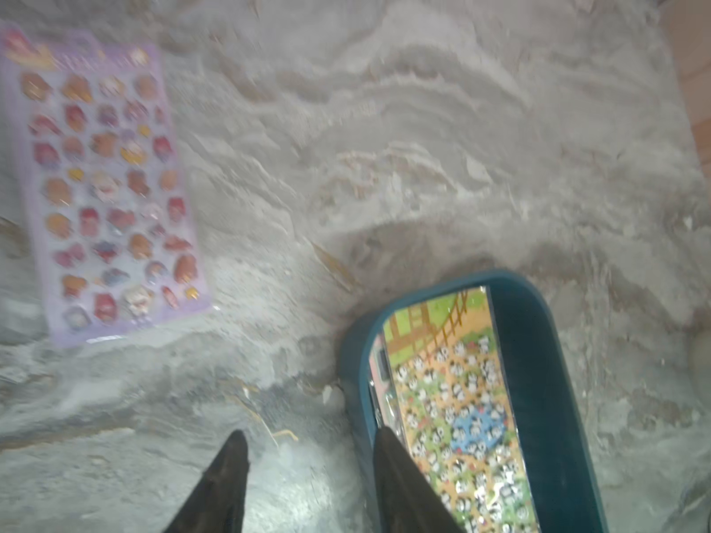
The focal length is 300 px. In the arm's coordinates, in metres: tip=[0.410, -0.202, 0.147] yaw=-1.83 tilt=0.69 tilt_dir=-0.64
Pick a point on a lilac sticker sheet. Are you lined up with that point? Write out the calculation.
Lilac sticker sheet: pixel (104, 184)
Where the gripper would land if lowered straight down: (258, 375)
Error right in the picture ≈ -0.108 m
Error up in the picture ≈ 0.122 m
Picture right, in the arm's axes = (cos(yaw), sin(yaw)) = (cos(-1.83), sin(-1.83)) = (-0.256, -0.967)
Picture up, in the arm's axes = (-sin(yaw), cos(yaw)) = (0.967, -0.256)
Move = error right × picture right + error up × picture up = -0.108 × (-0.256, -0.967) + 0.122 × (0.967, -0.256) = (0.146, 0.073) m
Target = tip + move = (0.410, -0.202) + (0.146, 0.073) = (0.556, -0.129) m
Distance to move = √(0.146² + 0.073²) = 0.163 m
Lined up (within 0.02 m)? 0.163 ≥ 0.02, so no
